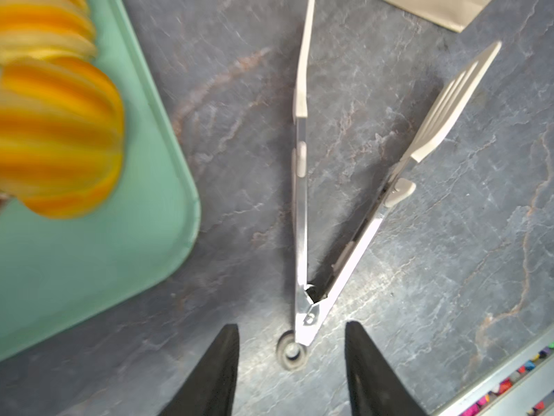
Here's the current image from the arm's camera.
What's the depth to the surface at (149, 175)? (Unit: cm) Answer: 17.3 centimetres
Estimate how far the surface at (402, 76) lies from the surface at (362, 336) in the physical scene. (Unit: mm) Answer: 206 millimetres
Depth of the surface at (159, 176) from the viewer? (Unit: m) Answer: 0.173 metres
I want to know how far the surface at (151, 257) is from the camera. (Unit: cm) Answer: 16.8 centimetres
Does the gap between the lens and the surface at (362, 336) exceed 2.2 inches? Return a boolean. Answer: True
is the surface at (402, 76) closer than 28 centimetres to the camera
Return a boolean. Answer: True
